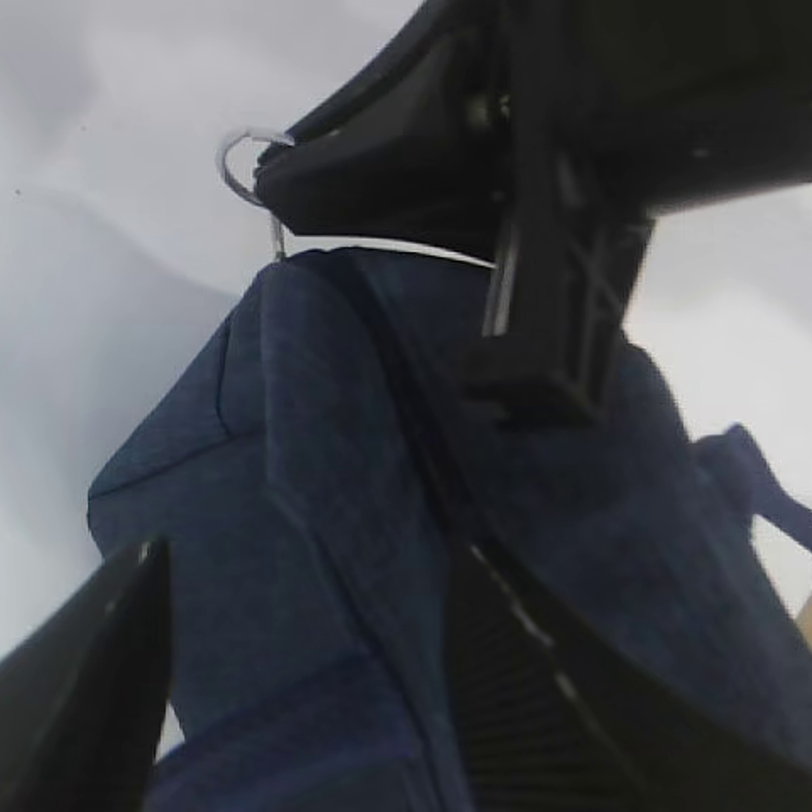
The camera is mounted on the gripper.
**Question:** Distance from the end of the fingers to the fabric located at (675, 604), please. Measure in m. Answer in JSON.
**Answer:** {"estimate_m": 0.071}

